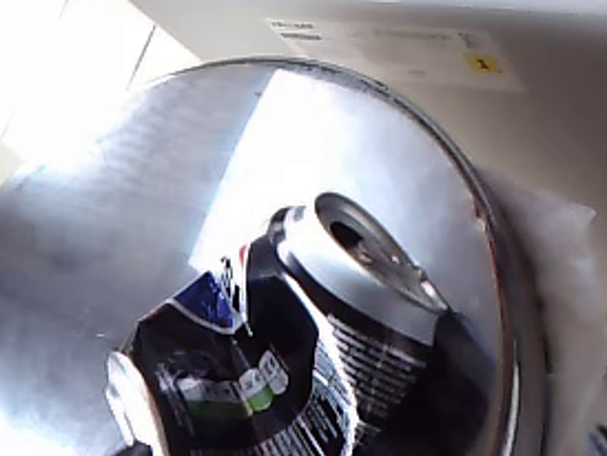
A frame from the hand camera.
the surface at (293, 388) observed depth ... 0.31 metres
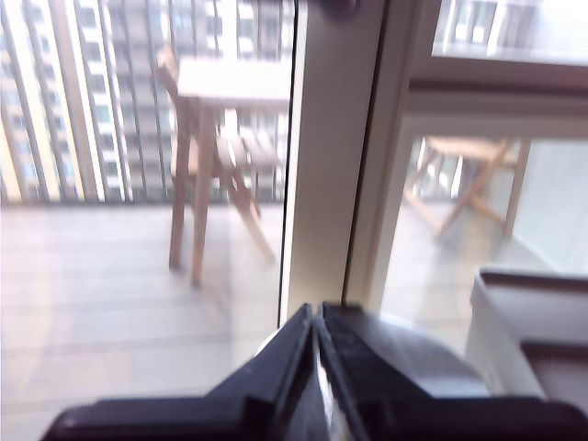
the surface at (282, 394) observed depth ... 0.08 metres
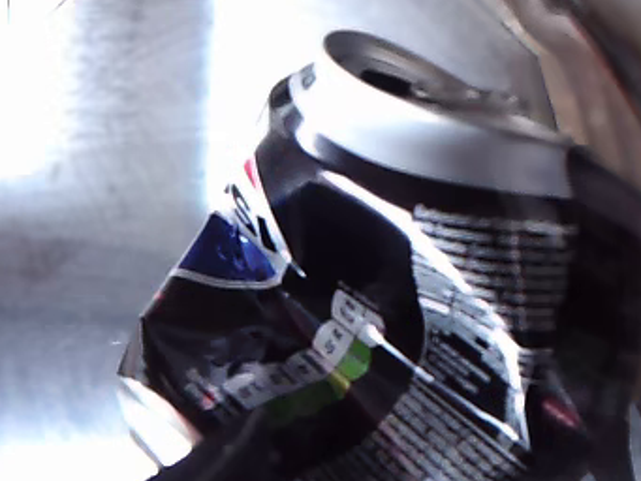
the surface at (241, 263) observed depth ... 0.19 metres
